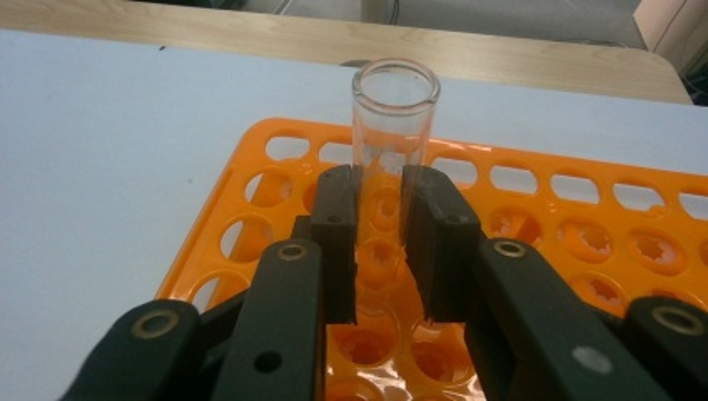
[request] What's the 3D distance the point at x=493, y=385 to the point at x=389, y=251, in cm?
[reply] That's roughly 3.9 centimeters.
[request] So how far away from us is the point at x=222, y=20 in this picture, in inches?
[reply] I'd estimate 13.4 inches.
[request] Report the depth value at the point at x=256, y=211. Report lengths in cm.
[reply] The depth is 12.9 centimeters.
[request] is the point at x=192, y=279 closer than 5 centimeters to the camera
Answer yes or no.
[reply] no
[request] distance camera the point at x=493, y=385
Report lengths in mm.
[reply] Roughly 67 millimeters.
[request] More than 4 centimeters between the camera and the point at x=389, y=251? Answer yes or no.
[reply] yes
